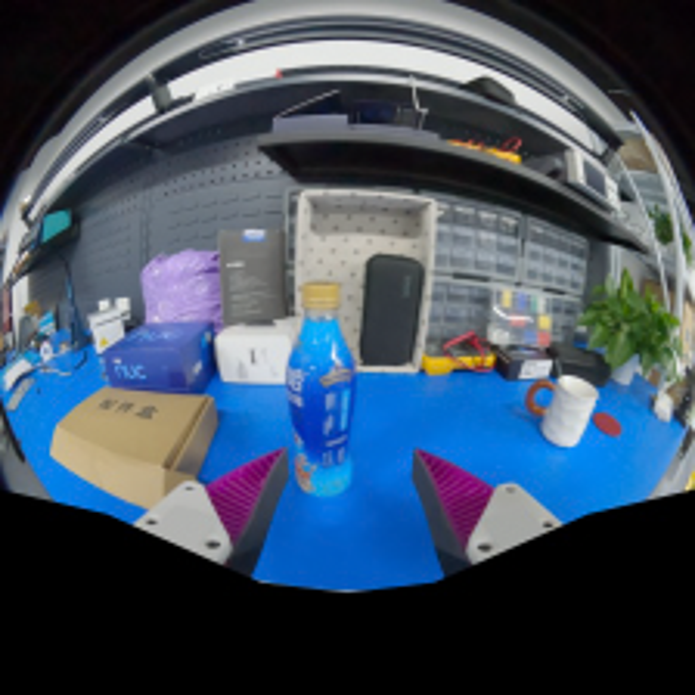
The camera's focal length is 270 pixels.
Which direction, right or left, in the image should the white mug be carried to place it onto the purple soft-looking pack?
left
Is the claim 'the purple soft-looking pack is not on the left side of the photo' correct?
no
